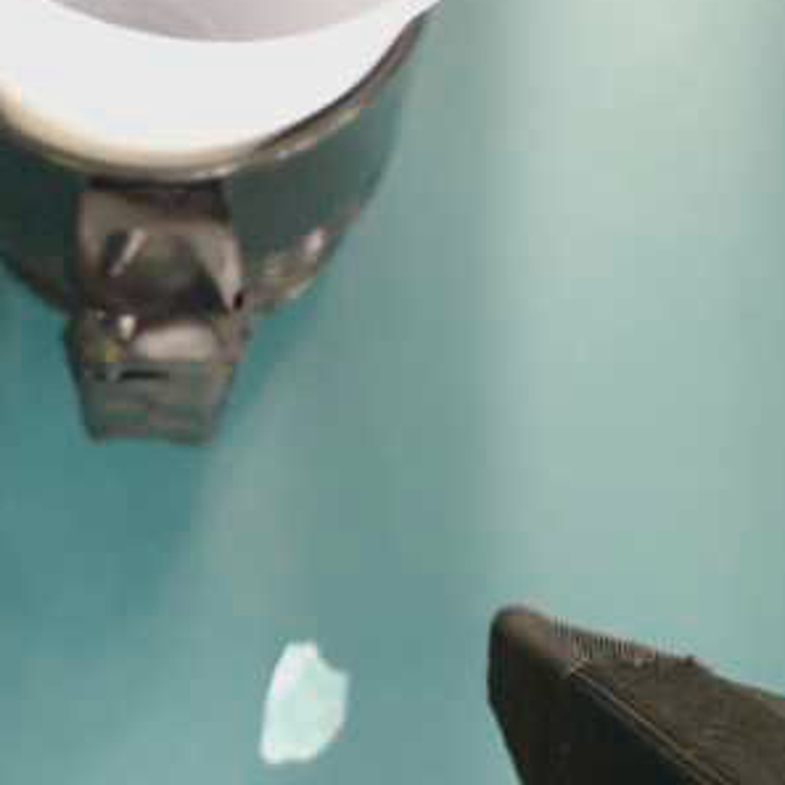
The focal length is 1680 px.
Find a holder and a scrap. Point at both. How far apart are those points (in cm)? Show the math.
Holder: pixel (157, 204), depth ≈ 20.9 cm
Scrap: pixel (302, 701), depth ≈ 25.9 cm
Gap in the image plane ≈ 6.9 cm
Depth gap = 25.9 - 20.9 = 5.0 cm
Straight-line distance = √(gap in the image plane² + depth gap²) = √(6.9² + 5.0²) = 8.5 cm
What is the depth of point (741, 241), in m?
0.277
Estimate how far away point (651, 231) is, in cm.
27.7
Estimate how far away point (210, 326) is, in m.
0.205
